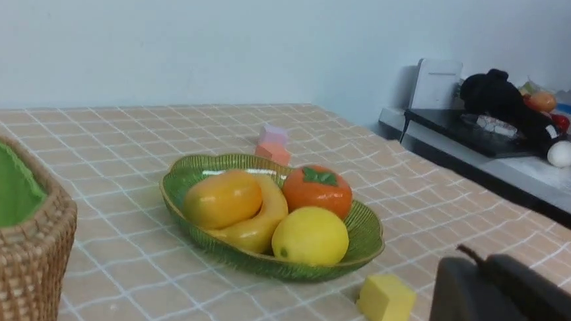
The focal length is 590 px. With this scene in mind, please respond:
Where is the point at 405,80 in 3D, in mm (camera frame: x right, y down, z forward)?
(308, -205, 1556)

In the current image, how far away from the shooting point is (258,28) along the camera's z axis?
3.628ft

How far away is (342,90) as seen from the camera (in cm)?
139.0

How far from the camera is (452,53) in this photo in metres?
1.659

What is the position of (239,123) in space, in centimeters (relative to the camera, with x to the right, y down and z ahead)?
(-8.1, -6.6, 106.0)

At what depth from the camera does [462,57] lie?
1705 millimetres

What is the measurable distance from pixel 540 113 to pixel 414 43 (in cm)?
45.7

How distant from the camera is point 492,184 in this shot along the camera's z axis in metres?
1.484

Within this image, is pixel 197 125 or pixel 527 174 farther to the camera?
pixel 527 174

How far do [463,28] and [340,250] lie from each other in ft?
3.947

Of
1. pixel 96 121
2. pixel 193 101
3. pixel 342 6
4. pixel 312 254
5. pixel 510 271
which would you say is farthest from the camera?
pixel 342 6

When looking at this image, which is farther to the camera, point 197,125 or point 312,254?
point 197,125

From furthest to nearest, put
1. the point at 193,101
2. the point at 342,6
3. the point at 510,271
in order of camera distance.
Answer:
1. the point at 342,6
2. the point at 193,101
3. the point at 510,271

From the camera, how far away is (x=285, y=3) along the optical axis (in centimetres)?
112.8

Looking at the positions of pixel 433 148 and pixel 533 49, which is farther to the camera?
pixel 533 49

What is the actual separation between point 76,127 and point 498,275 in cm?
79.7

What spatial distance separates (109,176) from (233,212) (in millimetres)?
194

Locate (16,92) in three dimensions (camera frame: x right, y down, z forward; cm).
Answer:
(-38.0, -9.7, 82.2)

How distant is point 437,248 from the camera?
79.0cm

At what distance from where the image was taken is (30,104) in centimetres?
84.5

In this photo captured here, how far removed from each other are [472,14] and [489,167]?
45.5 centimetres

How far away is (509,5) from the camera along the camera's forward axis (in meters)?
1.757

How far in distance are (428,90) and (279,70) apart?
60.9 centimetres
